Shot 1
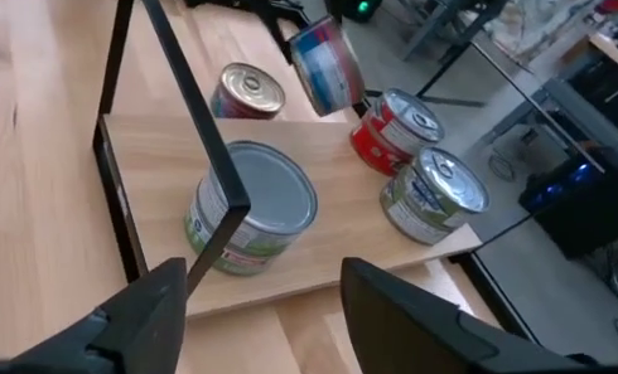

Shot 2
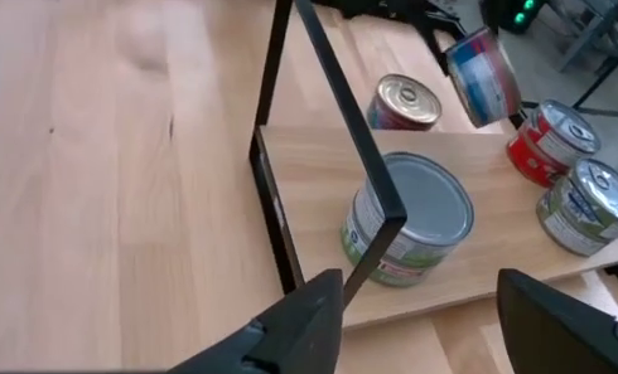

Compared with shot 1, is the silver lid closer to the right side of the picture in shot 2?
yes
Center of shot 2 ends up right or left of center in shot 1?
left
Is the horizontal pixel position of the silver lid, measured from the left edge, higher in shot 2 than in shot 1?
yes
